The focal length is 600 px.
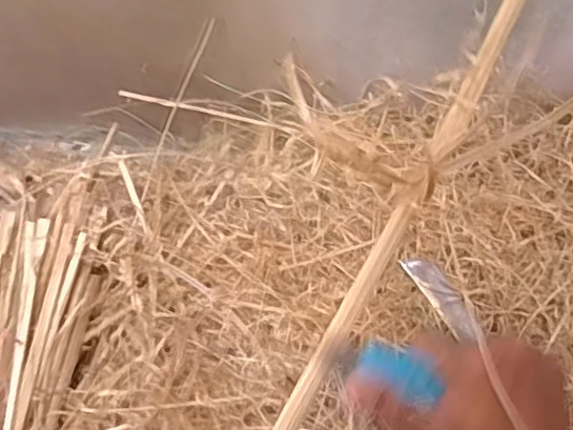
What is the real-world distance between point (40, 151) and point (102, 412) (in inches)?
21.30

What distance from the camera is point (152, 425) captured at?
31.13 inches

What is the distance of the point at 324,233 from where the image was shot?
2.655 ft

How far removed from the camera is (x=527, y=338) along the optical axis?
73.3 centimetres

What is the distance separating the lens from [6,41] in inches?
38.30

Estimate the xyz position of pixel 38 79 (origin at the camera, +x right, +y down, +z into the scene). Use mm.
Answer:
(-372, -206, 1014)

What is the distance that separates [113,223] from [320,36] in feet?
1.283

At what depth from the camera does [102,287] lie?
88.6 centimetres

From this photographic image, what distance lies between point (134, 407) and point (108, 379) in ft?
0.226

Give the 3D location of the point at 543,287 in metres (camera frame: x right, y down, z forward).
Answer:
(0.342, 0.097, 0.741)

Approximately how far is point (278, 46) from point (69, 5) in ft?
0.918

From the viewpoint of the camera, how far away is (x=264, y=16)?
2.706 feet

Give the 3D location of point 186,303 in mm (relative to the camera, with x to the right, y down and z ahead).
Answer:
(-133, 128, 873)

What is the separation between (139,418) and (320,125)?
472mm

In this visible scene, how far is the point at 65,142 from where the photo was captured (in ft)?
3.667

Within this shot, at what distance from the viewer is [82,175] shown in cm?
94.7

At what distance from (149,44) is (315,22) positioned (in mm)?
245

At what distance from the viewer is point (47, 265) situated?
0.861 m
